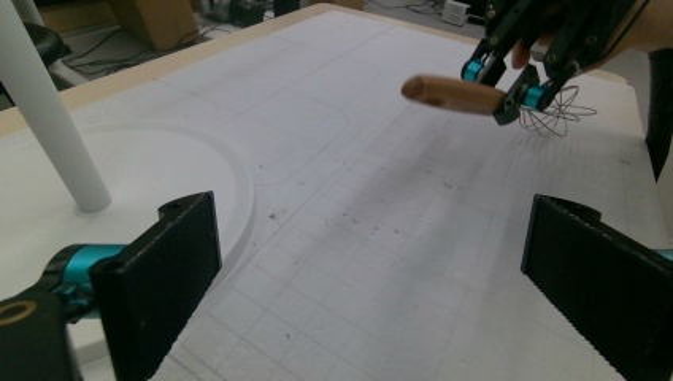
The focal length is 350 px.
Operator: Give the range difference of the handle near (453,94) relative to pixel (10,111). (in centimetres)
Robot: -10.9 centimetres
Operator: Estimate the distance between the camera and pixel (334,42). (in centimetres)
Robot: 53.0 centimetres
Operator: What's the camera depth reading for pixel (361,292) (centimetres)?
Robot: 20.8 centimetres
